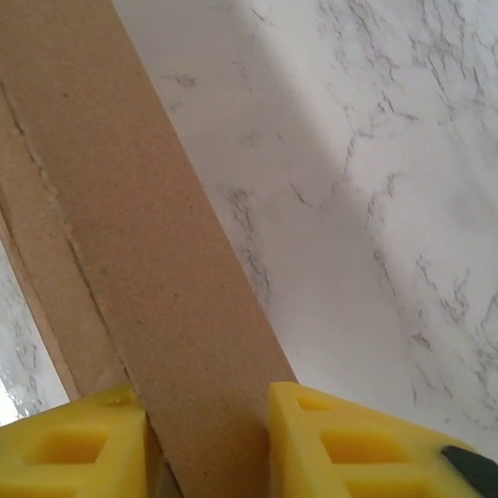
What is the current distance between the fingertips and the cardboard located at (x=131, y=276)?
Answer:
3.1 centimeters.
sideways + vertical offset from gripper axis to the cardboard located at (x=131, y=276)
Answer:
Left 1.8 centimeters, up 2.4 centimeters.
